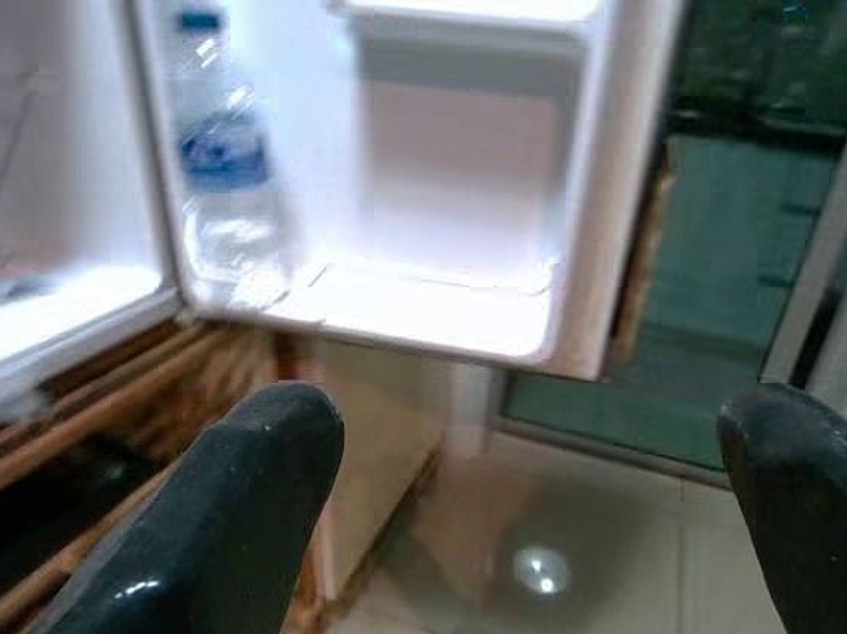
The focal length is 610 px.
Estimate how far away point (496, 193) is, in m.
0.48
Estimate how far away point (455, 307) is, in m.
0.52
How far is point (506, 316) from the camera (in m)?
0.50
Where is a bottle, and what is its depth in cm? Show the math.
Location: (232, 208)
Edge pixels: (181, 164), (266, 154)
Size in the image = √((266 - 181)² + (164 - 154)²) = 86 px
True size ≈ 6.6 cm
Distance from the camera = focal length · true size / size in the image = 610 · 6.6 / 86 = 46.8 cm
